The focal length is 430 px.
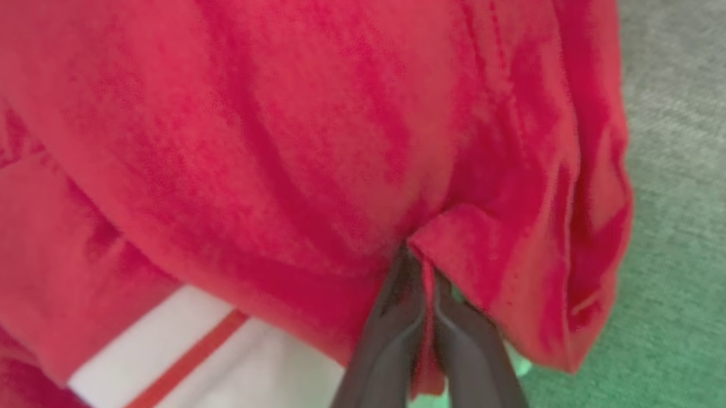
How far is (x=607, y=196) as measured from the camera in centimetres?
7.3

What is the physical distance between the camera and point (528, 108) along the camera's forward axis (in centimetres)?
7.6

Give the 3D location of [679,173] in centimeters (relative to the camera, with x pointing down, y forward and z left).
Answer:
(-0.5, 7.2, -5.9)

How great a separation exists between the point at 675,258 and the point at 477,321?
0.134ft

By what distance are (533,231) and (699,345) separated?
4.2 centimetres

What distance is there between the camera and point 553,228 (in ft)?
0.249

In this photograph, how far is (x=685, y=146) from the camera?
71mm

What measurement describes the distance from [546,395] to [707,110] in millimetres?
66

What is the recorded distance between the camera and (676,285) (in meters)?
0.075

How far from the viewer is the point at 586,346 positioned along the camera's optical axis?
8.1 cm

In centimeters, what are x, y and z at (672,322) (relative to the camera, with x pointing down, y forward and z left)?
(2.3, 7.7, -6.0)

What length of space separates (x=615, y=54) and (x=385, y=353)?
6.6 cm

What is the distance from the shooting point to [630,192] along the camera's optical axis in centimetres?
7.3

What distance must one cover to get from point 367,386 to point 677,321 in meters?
0.062

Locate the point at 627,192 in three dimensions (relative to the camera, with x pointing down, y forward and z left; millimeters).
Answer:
(-2, 73, -49)

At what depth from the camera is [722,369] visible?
75 mm

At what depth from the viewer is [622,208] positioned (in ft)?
0.242
